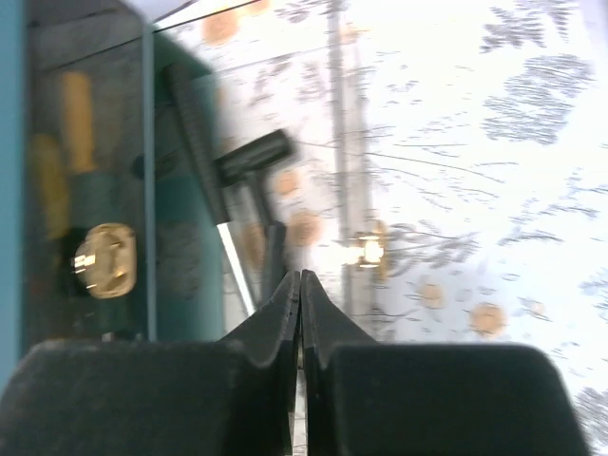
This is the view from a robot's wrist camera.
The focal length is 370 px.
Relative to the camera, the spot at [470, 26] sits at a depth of 25 cm.
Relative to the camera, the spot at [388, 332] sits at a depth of 26 cm.
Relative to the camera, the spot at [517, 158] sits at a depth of 24 cm.
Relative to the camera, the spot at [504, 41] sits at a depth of 24 cm.
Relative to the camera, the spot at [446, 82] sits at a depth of 26 cm.
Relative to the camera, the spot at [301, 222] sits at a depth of 29 cm.
